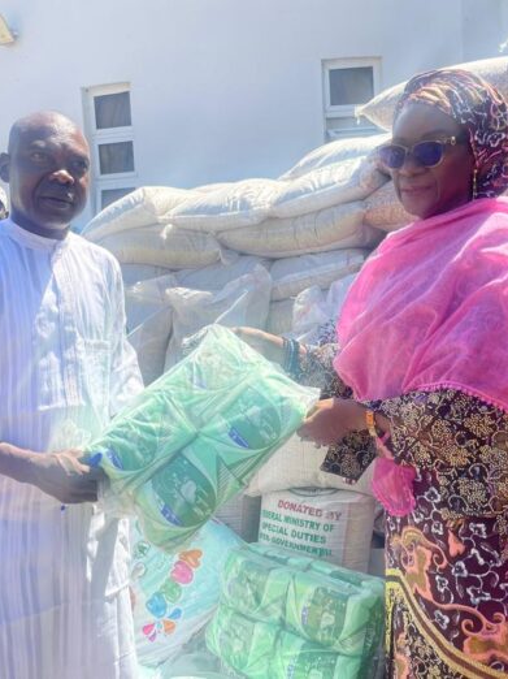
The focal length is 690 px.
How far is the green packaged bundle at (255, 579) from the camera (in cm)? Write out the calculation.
Edges: (264, 545), (249, 617)
Real size: about 25.2 cm
Size in the image = sqrt((264 - 249)^2 + (617 - 545)^2) = 74 px
Distance from the camera = focal length * real size / size in the image = 690 * 25.2 / 74 = 235.0 cm
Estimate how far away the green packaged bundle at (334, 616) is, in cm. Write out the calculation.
Edges: (285, 610), (384, 610)
Real size: about 31.7 cm
Size in the image = 384 - 285 = 99 px
Distance from the camera = focal length * real size / size in the image = 690 * 31.7 / 99 = 220.9 cm
